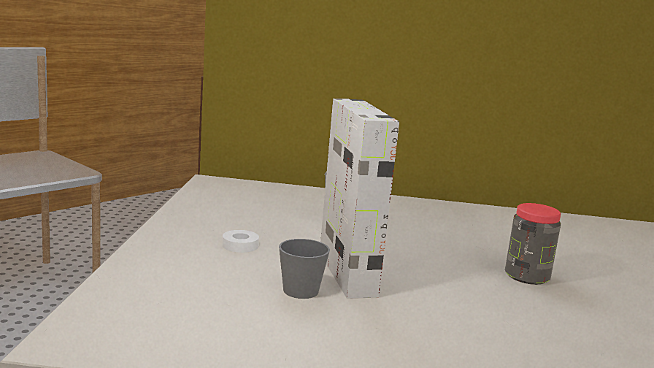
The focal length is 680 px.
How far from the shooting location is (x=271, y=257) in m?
1.245

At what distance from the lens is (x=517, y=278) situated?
1.229 meters

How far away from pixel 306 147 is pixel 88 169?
40.35 inches

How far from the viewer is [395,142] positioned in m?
1.047

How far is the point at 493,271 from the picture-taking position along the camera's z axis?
126.9 centimetres

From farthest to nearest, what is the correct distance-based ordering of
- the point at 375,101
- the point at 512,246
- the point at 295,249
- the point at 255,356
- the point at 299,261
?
the point at 375,101, the point at 512,246, the point at 295,249, the point at 299,261, the point at 255,356

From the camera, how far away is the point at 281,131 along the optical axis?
1.769 m

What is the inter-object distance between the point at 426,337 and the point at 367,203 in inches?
8.71

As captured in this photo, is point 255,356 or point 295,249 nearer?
point 255,356

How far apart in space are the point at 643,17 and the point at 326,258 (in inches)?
41.66

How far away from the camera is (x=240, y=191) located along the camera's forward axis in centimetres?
161.8

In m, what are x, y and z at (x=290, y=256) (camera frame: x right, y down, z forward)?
(-0.057, 0.113, 1.065)

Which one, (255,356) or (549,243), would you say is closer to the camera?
(255,356)

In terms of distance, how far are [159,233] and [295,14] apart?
681 mm

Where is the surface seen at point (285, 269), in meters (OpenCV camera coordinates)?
(-0.065, 0.136, 1.081)

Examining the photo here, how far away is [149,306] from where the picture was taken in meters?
1.022

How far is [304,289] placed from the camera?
42.67 inches

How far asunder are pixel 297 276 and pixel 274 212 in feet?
1.407

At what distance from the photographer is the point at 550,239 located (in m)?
1.201

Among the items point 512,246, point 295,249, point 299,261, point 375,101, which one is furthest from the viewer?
point 375,101

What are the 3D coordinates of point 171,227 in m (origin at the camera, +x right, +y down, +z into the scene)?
(-0.306, 0.086, 1.349)

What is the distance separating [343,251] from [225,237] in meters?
0.258

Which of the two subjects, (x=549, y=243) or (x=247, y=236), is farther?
(x=247, y=236)
